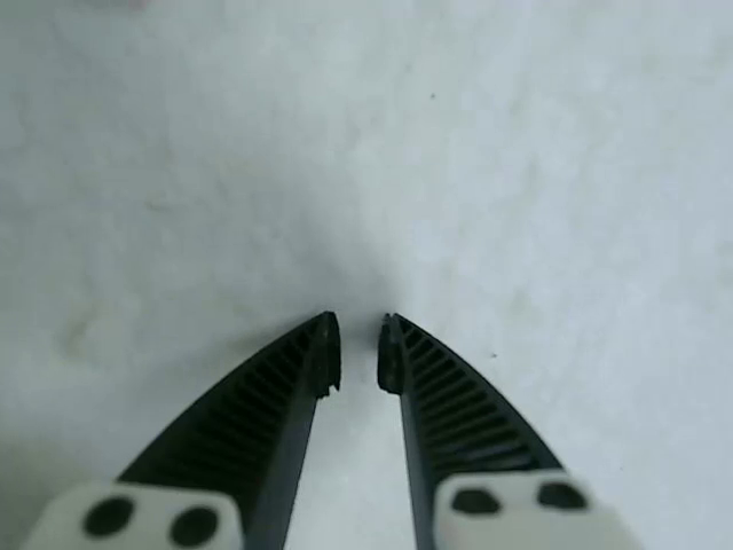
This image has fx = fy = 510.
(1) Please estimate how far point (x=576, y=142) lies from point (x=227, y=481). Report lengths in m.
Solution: 0.120 m
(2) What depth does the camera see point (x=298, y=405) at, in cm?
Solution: 10.8 cm
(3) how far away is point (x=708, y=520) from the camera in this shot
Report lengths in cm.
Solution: 18.7 cm
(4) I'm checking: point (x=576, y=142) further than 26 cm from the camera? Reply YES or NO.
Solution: NO
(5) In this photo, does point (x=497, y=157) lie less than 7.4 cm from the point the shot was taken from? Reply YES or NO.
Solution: NO
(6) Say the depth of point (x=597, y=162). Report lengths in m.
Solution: 0.145 m
